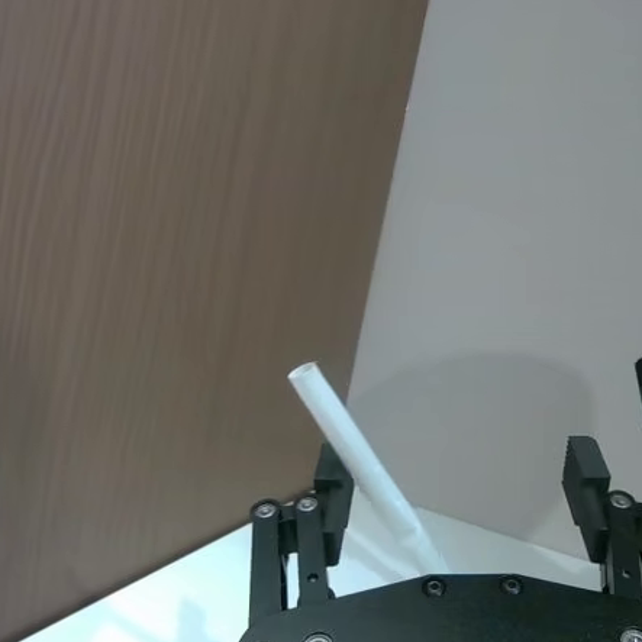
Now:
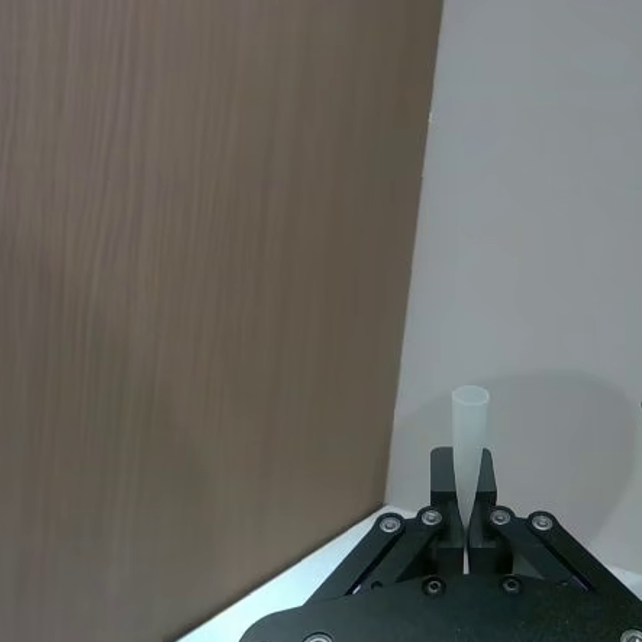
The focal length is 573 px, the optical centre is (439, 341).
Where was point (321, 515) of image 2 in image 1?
[257, 485]
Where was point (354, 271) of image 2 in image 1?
[317, 228]
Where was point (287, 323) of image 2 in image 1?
[243, 271]
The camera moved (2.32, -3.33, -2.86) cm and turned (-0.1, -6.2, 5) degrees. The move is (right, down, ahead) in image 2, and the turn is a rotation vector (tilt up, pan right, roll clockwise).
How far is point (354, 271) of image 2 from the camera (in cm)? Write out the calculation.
In image 1: (317, 228)
Lens distortion: small
With the camera's turn undone = (317, 228) rotated by (0.1, 6.2, -5) degrees = (371, 237)
Disparity in y = 237 - 271 = -34 px
Pixels from centre = 237 - 341 = -104 px
Depth = (focal length × move down - pixels from centre × move ahead) / disparity = (573 × (-3.33) - (-104) × (-2.86)) / (-34) = (-1908.09 - 297.44) / (-34) = -2205.53 / (-34) = 64.9 cm
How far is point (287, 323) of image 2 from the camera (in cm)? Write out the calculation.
In image 1: (243, 271)
Lens distortion: small
With the camera's turn undone = (243, 271) rotated by (0.1, 6.2, -5) degrees = (305, 286)
Disparity in y = 286 - 323 = -37 px
Pixels from centre = 286 - 341 = -55 px
Depth = (focal length × move down - pixels from centre × move ahead) / disparity = (573 × (-3.33) - (-55) × (-2.86)) / (-37) = (-1908.09 - 157.3) / (-37) = -2065.39 / (-37) = 55.8 cm
